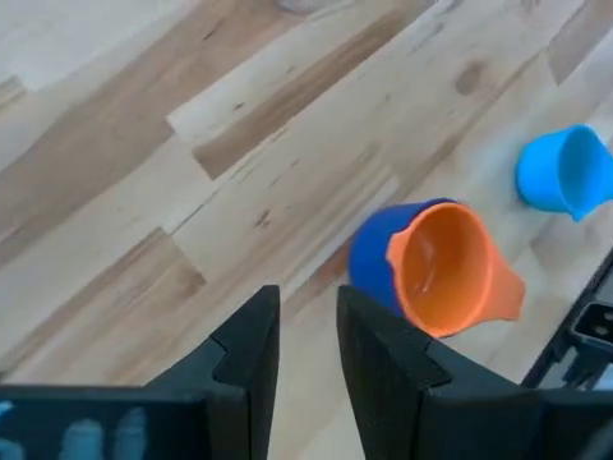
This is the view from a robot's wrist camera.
claw tip to the orange cup at (459, 286) distance	19.1cm
